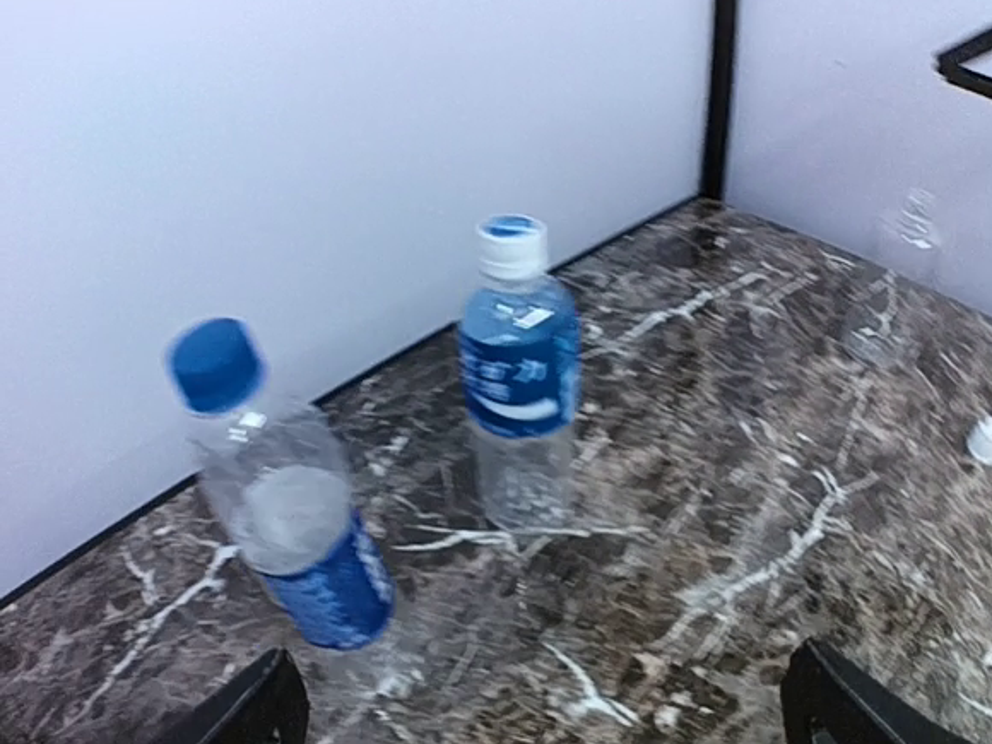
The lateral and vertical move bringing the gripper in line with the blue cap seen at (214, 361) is 10cm to the left and 2cm up.
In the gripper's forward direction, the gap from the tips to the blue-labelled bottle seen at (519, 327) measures 21cm.
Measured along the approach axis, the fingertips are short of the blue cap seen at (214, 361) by 9cm.
